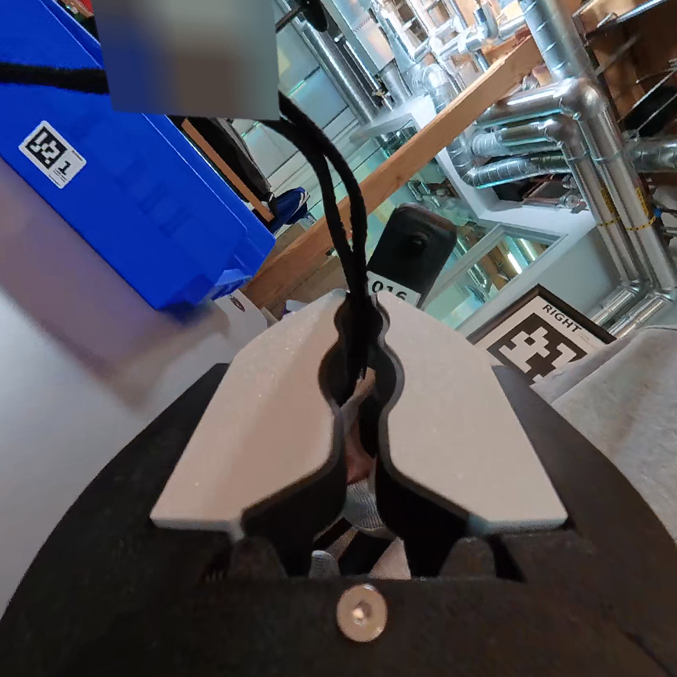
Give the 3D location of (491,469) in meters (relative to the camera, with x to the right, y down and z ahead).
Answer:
(0.026, 0.022, 0.070)

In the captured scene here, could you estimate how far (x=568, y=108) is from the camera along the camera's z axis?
225.7cm

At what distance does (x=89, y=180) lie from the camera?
0.335 m

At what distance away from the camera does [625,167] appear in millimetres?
2329

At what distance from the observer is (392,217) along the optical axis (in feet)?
0.860

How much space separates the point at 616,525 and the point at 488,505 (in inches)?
0.73

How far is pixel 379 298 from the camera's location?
0.119m

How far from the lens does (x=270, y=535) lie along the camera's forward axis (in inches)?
2.71

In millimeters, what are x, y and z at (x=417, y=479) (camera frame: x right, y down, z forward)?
(13, 23, 70)

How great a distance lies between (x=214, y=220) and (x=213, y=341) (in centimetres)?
12.6

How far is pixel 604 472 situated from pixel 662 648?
0.025 metres

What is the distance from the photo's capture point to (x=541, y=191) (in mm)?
3853

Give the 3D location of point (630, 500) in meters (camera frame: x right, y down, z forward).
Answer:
(0.046, 0.025, 0.064)

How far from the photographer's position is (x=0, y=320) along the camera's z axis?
212 millimetres

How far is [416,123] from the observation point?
4107 mm

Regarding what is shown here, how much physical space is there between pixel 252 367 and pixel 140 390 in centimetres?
19.5

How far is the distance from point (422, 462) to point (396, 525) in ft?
0.044
